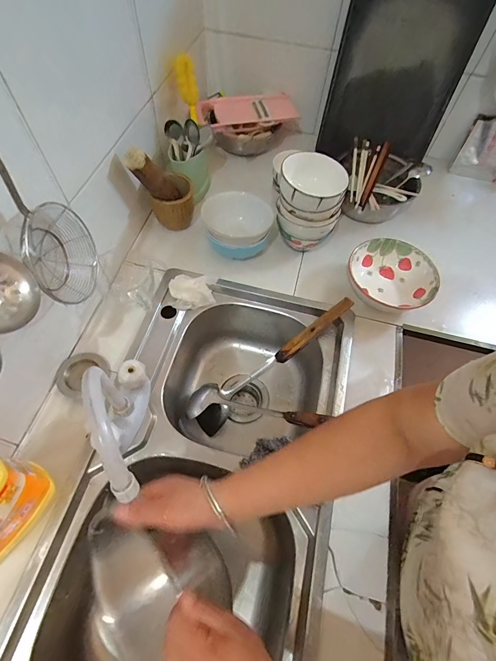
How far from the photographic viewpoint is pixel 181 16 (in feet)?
2.53

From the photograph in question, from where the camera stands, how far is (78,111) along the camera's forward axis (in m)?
0.67

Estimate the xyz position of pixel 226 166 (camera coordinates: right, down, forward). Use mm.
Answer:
(-59, -443, 921)

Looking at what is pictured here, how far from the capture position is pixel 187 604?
1.113 ft

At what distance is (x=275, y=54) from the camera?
86.2 centimetres

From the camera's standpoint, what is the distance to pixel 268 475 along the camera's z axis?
37.2 centimetres

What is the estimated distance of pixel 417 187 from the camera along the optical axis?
0.81 metres

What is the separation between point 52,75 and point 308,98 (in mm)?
641

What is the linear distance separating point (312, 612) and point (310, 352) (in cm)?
46.3

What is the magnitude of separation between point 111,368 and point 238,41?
0.87m

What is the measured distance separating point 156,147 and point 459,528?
81.1 cm

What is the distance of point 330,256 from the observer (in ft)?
2.68

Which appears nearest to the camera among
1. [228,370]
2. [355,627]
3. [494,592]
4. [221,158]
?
[494,592]

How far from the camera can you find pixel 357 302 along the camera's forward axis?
0.67m

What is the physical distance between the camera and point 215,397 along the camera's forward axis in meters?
0.68

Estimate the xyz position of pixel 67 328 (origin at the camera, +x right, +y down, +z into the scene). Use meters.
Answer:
(-0.321, -0.004, 0.607)

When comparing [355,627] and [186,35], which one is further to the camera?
[186,35]

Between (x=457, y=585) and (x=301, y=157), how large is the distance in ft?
2.10

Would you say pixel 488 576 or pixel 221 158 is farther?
pixel 221 158

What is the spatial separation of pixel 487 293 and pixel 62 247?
101.6 centimetres

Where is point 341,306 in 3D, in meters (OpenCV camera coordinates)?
(0.176, -0.045, 0.641)

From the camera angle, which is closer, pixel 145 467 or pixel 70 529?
pixel 70 529

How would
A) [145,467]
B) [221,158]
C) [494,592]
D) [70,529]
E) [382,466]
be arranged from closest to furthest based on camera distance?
1. [494,592]
2. [382,466]
3. [70,529]
4. [145,467]
5. [221,158]
